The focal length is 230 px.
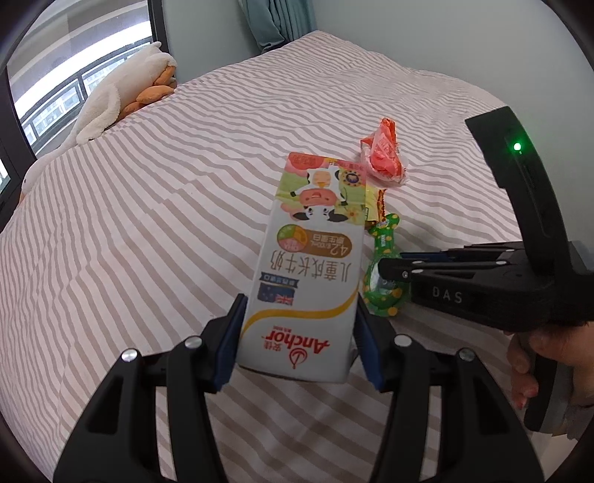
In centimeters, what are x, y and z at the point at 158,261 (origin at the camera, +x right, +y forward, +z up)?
(-15.0, 21.2, -2.2)

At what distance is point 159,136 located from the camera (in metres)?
0.375

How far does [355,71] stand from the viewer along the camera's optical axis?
63.3 cm

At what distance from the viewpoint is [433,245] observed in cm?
21.1

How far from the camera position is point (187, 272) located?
20.5 cm

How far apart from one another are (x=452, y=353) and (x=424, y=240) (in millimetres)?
123

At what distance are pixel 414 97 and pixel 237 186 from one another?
611 millimetres

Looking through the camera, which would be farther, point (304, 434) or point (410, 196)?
point (410, 196)

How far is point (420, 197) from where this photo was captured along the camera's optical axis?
0.259 m

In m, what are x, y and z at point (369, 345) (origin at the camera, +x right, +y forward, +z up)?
(0.028, 0.079, -0.040)

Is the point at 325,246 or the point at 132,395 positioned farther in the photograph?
the point at 325,246

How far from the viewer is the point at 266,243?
0.106m

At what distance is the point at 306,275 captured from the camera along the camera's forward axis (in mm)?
100

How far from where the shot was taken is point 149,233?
0.757 ft

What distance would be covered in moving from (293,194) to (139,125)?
1.806 ft

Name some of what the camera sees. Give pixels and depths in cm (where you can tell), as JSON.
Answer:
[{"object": "milk carton", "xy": [310, 260], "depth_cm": 10.3}, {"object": "bedspread", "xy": [149, 223], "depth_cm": 23.9}, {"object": "green wrapper", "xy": [384, 300], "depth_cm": 17.5}, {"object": "window", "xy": [74, 74]}]

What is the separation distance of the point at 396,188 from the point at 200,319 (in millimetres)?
269

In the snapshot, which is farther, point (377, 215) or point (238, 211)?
point (238, 211)
